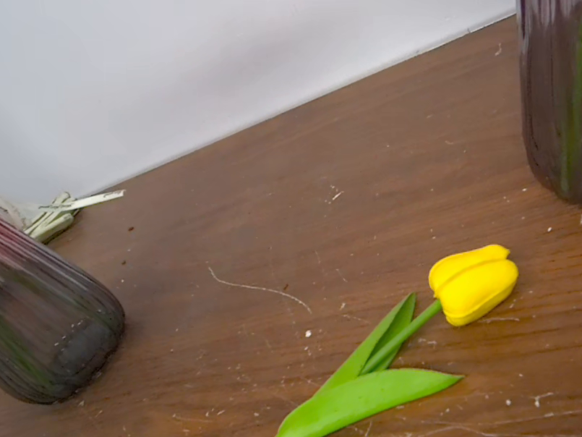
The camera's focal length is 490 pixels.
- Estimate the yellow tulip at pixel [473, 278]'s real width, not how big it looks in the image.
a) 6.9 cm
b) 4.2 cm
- b
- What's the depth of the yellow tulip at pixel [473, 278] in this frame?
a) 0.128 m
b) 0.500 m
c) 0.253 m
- c
